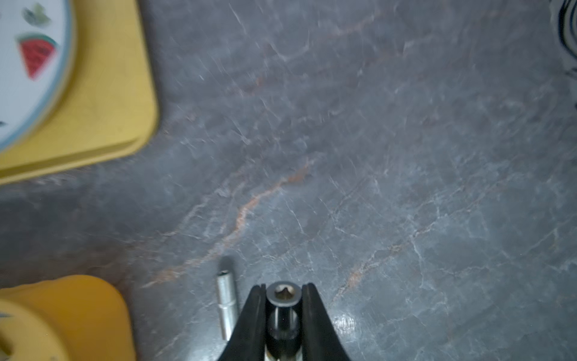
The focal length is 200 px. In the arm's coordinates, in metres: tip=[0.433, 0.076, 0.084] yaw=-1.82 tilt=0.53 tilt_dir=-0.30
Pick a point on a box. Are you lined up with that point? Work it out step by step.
Box: pixel (77, 310)
Spot straight below the gripper: (283, 295)
Error right in the image ≈ -0.131 m
Error up in the image ≈ -0.026 m
Image right, in the arm's axes = (cos(yaw), sin(yaw)) = (cos(-1.82), sin(-1.82)) = (-0.247, -0.969)
Image up, in the arm's axes = (-sin(yaw), cos(yaw)) = (0.969, -0.247)
Move = error right × image right + error up × image up = -0.131 × (-0.247, -0.969) + (-0.026) × (0.969, -0.247) = (0.007, 0.133) m
Goal = tip + move = (0.433, 0.076) + (0.007, 0.133) = (0.440, 0.209) m
Distance to move = √(0.007² + 0.133²) = 0.133 m
Lined up (within 0.02 m)? 0.133 ≥ 0.02, so no
